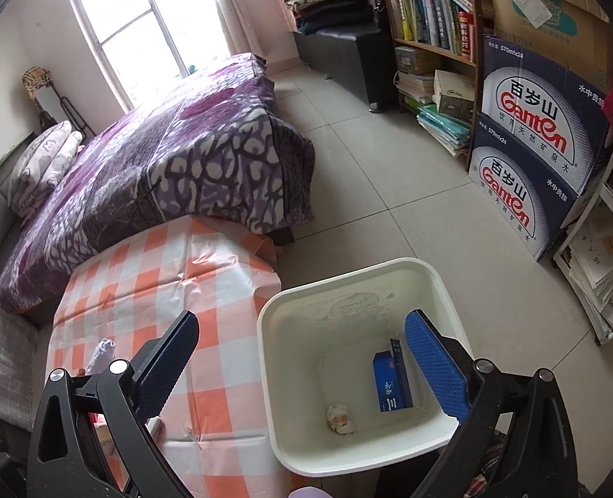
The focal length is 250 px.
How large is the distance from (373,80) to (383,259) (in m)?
0.786

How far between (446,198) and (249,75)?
75.3 centimetres

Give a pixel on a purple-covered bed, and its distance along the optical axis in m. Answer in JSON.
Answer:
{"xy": [159, 160], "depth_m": 0.461}

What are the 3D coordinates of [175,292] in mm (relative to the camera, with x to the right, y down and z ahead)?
(-202, 68, 354)

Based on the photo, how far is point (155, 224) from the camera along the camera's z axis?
0.490 metres

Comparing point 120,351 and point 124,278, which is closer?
point 120,351

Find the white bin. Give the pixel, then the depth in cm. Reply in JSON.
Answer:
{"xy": [287, 304], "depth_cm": 31.4}

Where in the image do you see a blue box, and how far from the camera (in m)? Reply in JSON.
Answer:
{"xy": [390, 382], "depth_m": 0.387}

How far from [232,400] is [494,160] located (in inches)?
30.49

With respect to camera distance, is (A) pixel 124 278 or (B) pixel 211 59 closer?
(A) pixel 124 278

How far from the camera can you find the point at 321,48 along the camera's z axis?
1.166 meters

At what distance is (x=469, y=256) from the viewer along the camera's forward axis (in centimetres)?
54.1

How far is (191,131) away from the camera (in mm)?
505

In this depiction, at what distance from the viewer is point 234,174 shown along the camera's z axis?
0.446 meters

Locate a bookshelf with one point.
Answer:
(431,19)

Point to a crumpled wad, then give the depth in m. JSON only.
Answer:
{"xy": [340, 418], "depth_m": 0.391}

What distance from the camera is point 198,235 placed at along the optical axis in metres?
0.434

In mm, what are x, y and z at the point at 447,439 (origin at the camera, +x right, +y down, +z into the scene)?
(135, 182, 162)

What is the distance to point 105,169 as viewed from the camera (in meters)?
0.565

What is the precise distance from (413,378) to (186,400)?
1.236ft

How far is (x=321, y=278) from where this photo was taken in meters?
0.613

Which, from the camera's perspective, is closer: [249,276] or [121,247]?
[249,276]
